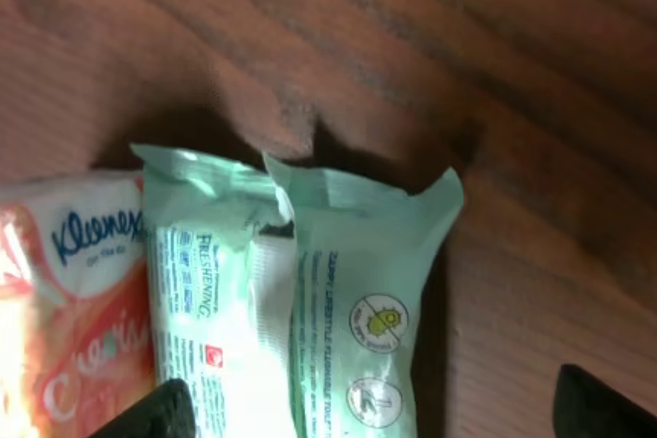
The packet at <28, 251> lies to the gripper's left.
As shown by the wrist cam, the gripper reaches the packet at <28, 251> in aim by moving up.
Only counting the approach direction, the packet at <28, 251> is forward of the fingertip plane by 1.1 cm.
